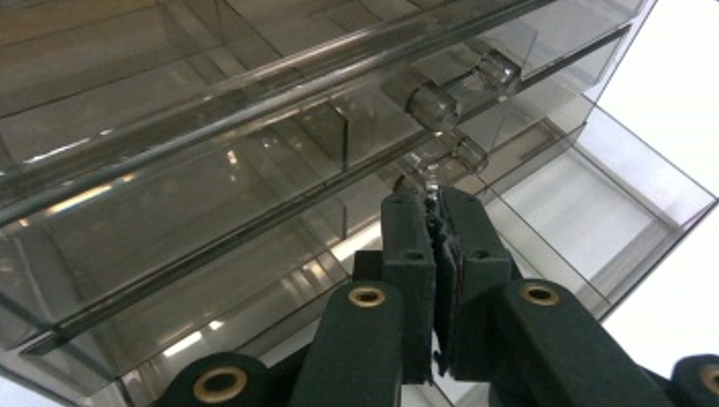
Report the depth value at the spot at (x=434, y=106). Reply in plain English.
The camera is separated from the spot at (x=434, y=106) by 109 millimetres.

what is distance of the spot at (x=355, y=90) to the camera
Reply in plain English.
The distance from the camera to the spot at (x=355, y=90) is 98 millimetres.

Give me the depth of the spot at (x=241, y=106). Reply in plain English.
Along the camera's viewing axis, the spot at (x=241, y=106) is 83 millimetres out.

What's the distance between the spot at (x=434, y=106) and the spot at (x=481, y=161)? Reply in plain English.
The real-world distance between the spot at (x=434, y=106) and the spot at (x=481, y=161) is approximately 45 millimetres.

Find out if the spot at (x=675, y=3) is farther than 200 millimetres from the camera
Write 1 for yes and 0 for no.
1

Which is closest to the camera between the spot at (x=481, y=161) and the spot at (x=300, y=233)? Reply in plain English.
Of the spot at (x=481, y=161) and the spot at (x=300, y=233), the one in front from the camera's view is the spot at (x=300, y=233).

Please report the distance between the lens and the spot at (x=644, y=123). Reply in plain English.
The range from the camera to the spot at (x=644, y=123) is 244 millimetres.

